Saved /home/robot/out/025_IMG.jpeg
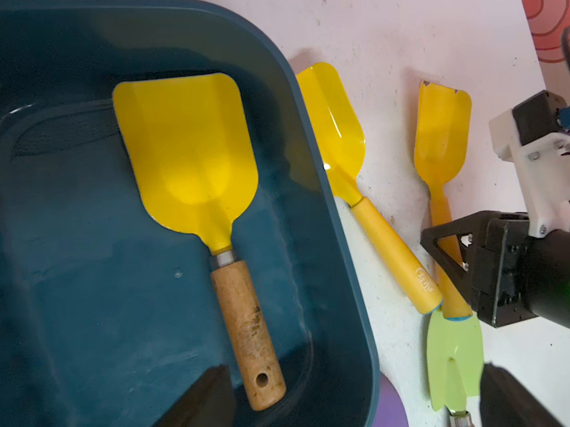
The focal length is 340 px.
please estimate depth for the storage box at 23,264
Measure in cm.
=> 20.2 centimetres
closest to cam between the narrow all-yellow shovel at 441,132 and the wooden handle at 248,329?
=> the wooden handle
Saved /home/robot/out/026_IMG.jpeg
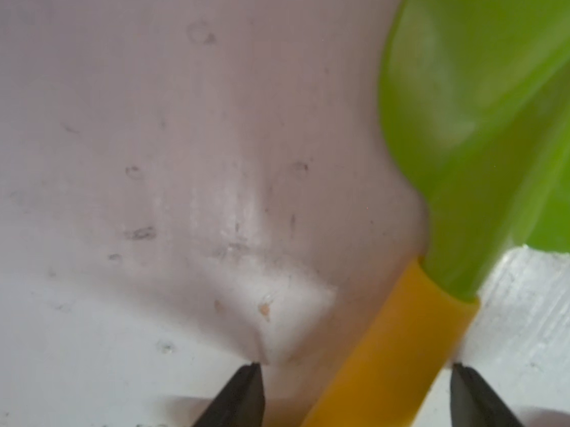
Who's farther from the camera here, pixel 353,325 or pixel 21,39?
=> pixel 353,325
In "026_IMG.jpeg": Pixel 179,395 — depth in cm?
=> 12.5 centimetres
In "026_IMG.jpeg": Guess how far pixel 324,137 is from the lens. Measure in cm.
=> 6.8 centimetres
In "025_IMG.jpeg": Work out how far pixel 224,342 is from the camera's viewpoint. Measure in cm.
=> 22.9 centimetres
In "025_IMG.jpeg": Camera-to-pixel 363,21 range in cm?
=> 29.2 centimetres
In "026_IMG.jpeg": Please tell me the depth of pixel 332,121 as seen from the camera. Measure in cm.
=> 6.6 centimetres
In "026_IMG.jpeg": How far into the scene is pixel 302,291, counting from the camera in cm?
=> 9.1 centimetres
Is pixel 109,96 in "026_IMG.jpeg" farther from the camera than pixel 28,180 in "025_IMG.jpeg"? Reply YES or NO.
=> NO
